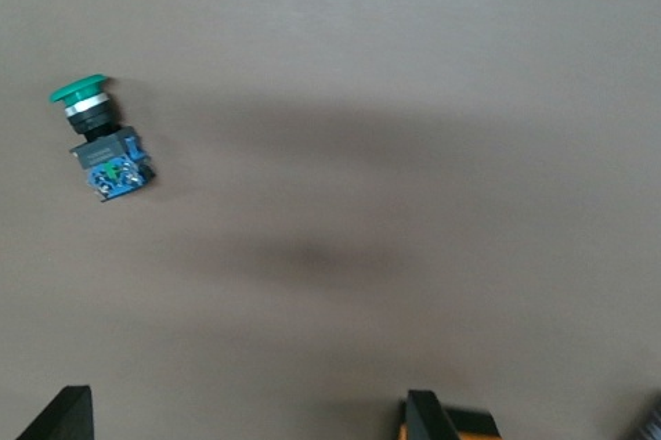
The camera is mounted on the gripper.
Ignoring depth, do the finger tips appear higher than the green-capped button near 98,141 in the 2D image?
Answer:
No.
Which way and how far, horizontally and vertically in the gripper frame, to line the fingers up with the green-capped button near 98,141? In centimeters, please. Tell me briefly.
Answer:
You'd move 11.1 centimeters to the left and 8.1 centimeters up.
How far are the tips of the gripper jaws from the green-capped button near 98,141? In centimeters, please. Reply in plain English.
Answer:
Straight-line range from the fingertips to the green-capped button near 98,141: 23.6 centimeters.
